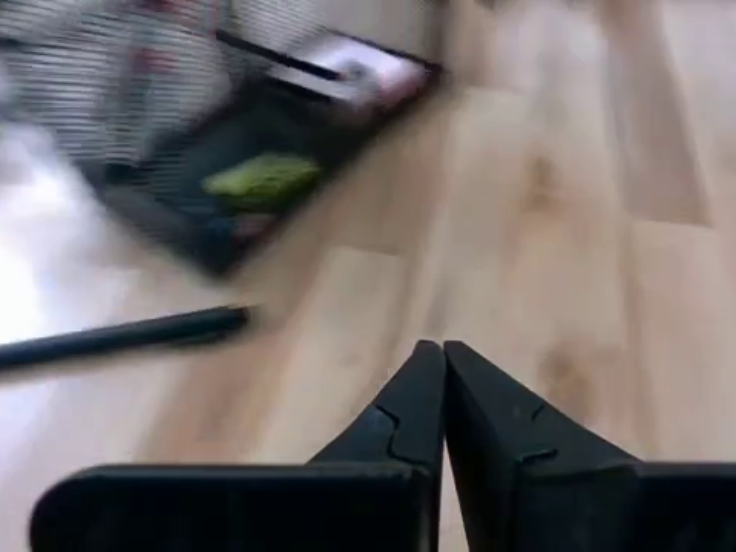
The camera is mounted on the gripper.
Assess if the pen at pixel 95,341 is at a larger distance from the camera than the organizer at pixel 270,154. No.
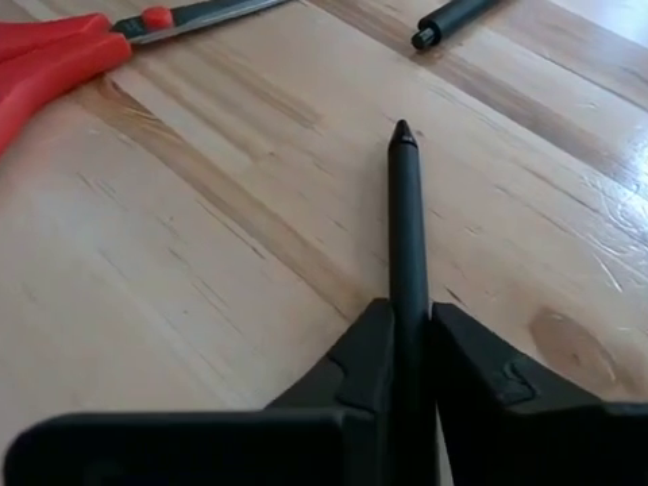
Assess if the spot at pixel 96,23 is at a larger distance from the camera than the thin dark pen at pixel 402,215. Yes.
